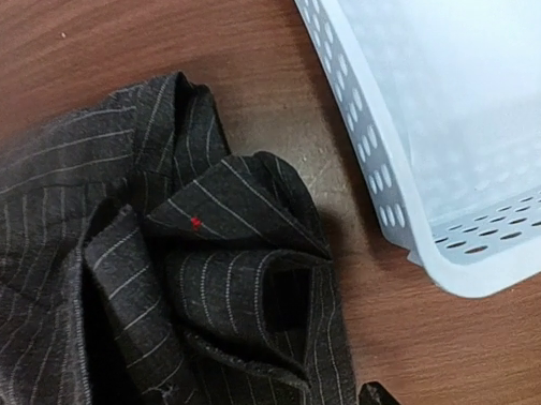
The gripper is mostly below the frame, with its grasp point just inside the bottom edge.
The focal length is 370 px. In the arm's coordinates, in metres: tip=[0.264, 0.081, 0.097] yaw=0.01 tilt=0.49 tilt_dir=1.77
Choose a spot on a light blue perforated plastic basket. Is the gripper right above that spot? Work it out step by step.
Light blue perforated plastic basket: pixel (461, 59)
Where the gripper would land: (285, 341)
Offset right in the picture ≈ 0.102 m
Offset up in the picture ≈ 0.143 m
Picture right, in the arm's axes = (cos(yaw), sin(yaw)) = (cos(0.01), sin(0.01)) = (1.000, 0.010)
Picture up, in the arm's axes = (-sin(yaw), cos(yaw)) = (-0.010, 1.000)
Move = offset right × picture right + offset up × picture up = 0.102 × (1.000, 0.010) + 0.143 × (-0.010, 1.000) = (0.101, 0.144) m
New position = tip + move = (0.264, 0.081) + (0.101, 0.144) = (0.365, 0.225) m
Length of the move = √(0.101² + 0.144²) = 0.176 m
Lined up (within 0.02 m)? 0.176 ≥ 0.02, so no
